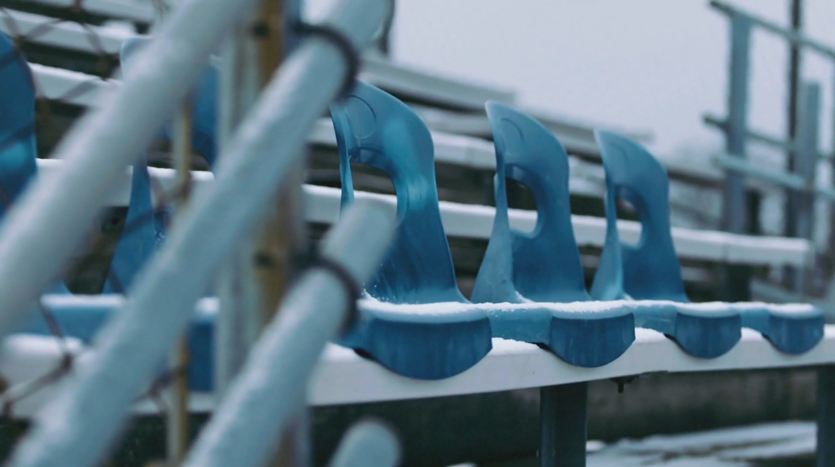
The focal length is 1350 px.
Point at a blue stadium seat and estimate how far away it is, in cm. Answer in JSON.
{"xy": [411, 249], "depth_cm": 200.9}
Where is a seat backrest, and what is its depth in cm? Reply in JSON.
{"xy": [138, 210], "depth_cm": 174.9}
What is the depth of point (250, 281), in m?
1.11
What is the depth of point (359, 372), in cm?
153.1
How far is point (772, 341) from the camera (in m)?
2.15
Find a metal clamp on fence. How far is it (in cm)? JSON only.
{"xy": [341, 46], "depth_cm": 111.2}
